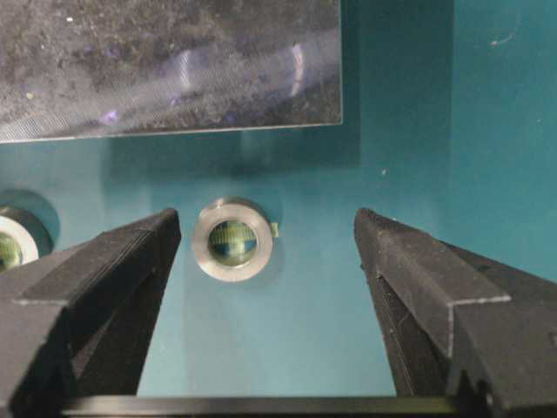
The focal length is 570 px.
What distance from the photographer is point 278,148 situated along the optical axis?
0.572ft

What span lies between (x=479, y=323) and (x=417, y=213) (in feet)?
0.34

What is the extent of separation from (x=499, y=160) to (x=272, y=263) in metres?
0.08

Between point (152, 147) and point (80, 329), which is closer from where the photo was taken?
point (80, 329)

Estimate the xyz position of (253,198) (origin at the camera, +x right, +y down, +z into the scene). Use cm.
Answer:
(-0.7, -0.6, 17.8)

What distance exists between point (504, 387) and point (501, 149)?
124 millimetres

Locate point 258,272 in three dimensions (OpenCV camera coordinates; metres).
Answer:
(-0.005, 0.017, 0.174)

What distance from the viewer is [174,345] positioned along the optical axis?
0.619ft

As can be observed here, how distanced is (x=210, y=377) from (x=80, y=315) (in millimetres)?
111

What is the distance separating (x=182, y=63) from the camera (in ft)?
0.47

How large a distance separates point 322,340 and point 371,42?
0.10 m

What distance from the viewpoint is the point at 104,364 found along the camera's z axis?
11.0 centimetres

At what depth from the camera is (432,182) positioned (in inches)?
7.06

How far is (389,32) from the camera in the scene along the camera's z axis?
0.550 ft

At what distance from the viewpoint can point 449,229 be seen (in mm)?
184

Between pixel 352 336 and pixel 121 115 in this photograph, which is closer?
pixel 121 115

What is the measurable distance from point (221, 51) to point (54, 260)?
0.07 meters

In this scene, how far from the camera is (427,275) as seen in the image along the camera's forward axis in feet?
0.33

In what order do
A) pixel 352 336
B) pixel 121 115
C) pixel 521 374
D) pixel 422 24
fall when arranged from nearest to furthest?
pixel 521 374
pixel 121 115
pixel 422 24
pixel 352 336

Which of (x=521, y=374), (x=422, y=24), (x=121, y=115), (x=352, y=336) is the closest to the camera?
(x=521, y=374)

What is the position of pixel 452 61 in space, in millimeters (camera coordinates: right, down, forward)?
(53, -47, 171)

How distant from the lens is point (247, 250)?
0.18 metres

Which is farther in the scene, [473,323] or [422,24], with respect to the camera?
[422,24]
